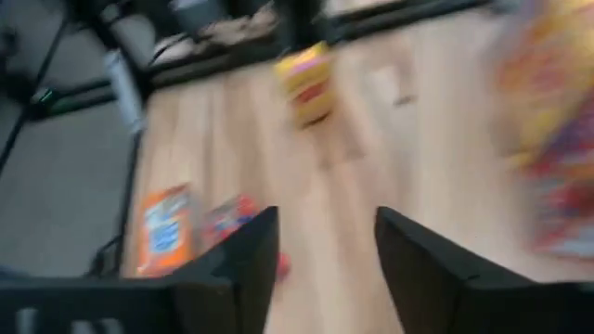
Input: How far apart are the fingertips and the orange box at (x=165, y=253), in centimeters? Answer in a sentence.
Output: The gap between the jaw tips and the orange box at (x=165, y=253) is about 35.9 centimeters.
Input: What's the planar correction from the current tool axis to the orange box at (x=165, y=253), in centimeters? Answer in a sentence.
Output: The sideways and vertical offset from the gripper's axis to the orange box at (x=165, y=253) is 19.1 centimeters to the left and 19.0 centimeters down.
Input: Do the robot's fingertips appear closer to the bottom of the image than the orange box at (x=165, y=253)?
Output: No.
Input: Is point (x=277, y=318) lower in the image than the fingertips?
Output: Yes.
